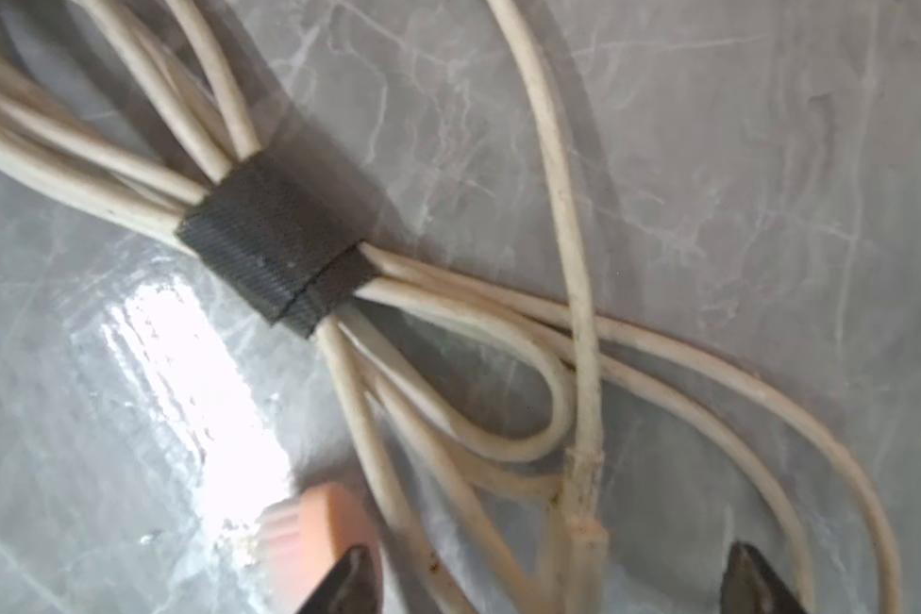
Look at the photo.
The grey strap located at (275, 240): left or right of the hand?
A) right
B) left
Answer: B)
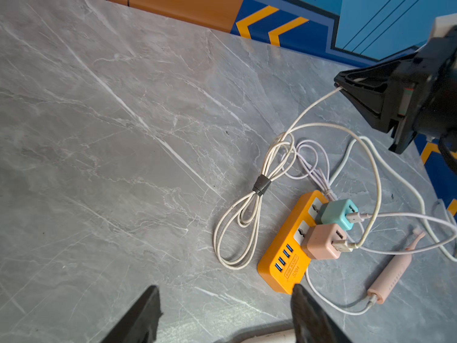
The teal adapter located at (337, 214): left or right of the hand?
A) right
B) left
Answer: A)
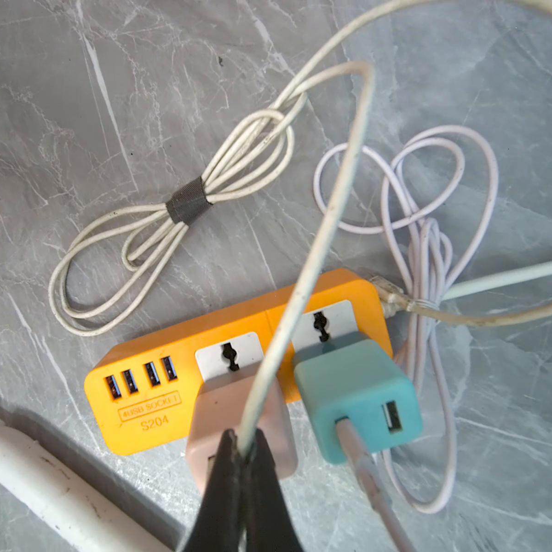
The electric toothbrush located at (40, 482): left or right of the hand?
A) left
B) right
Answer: A)
